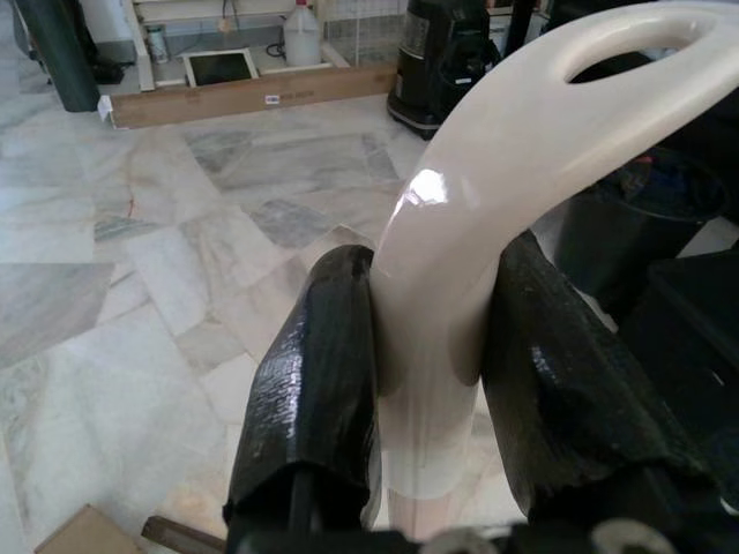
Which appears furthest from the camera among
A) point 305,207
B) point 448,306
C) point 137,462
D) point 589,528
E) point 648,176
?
point 305,207

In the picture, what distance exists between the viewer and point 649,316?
85.4cm

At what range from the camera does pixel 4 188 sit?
1.30 m

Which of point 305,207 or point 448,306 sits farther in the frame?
point 305,207

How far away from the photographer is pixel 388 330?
0.244 feet

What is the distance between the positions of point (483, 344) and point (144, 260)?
1.19m

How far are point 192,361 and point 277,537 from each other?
90.1 cm

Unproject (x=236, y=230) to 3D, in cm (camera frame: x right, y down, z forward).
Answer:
(-34.9, -10.3, 121.1)

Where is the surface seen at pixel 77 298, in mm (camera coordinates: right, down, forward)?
(-649, 64, 1029)

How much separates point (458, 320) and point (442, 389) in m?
0.02

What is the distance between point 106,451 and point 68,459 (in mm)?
60

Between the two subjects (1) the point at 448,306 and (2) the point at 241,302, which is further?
(2) the point at 241,302

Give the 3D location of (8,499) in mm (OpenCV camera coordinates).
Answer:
(-576, 366, 742)

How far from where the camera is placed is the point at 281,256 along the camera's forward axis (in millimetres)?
1145

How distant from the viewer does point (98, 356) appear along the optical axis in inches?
36.51

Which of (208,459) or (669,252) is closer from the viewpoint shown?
(208,459)

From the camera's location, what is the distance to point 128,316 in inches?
39.28

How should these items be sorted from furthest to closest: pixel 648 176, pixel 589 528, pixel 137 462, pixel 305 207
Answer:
pixel 305 207 → pixel 648 176 → pixel 137 462 → pixel 589 528

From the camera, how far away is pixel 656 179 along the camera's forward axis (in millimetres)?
952

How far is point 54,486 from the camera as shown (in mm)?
757

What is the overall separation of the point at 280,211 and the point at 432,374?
4.048ft

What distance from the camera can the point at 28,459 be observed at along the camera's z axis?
2.575 ft
